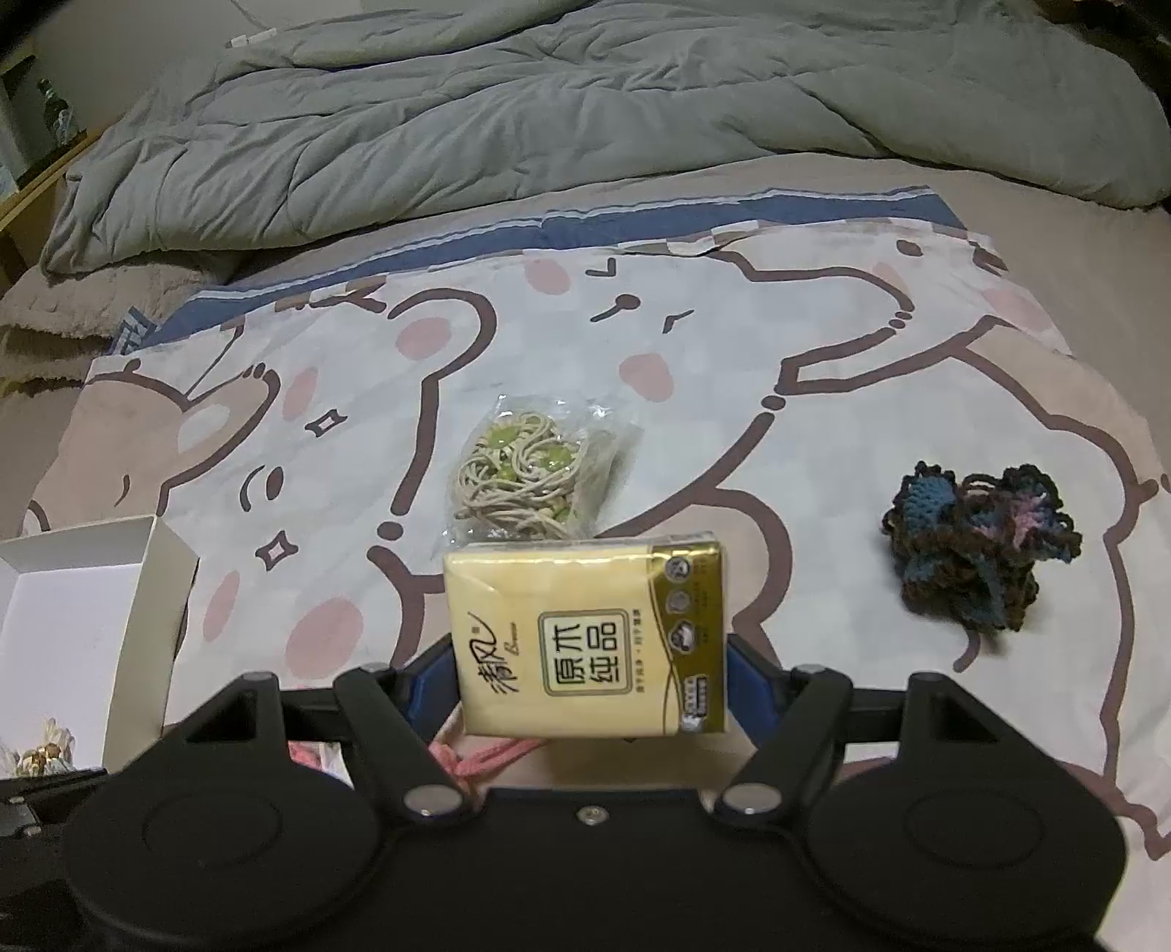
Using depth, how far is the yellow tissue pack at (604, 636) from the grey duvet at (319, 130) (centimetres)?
About 68.7 centimetres, straight-line.
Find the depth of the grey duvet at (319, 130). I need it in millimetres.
Approximately 477 millimetres.
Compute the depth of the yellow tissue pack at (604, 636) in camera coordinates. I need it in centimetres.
Close to 12.1 centimetres.
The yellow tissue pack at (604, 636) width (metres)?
About 0.062 metres across.
